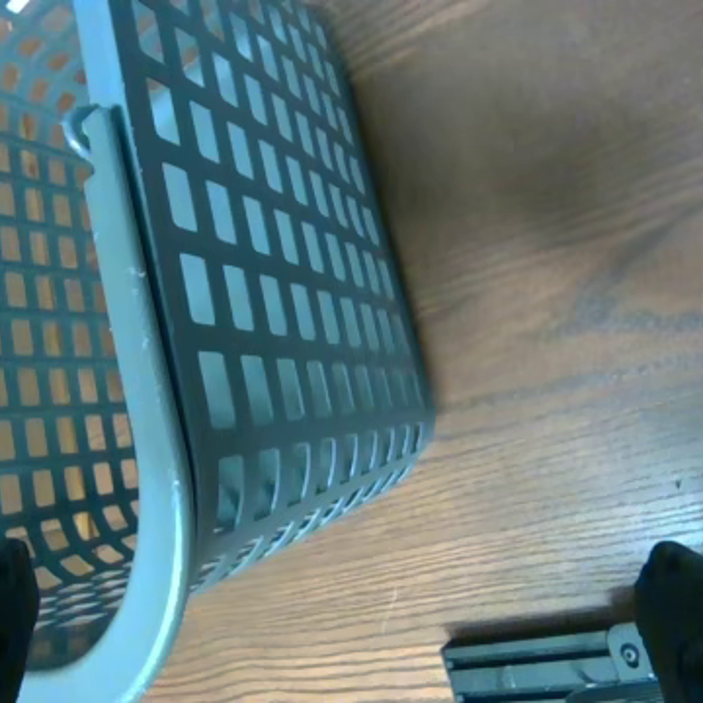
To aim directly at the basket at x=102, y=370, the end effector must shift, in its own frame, down.
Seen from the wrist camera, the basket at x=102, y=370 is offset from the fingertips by 17.4 cm left.
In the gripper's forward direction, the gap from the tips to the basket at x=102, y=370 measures 35.6 cm.
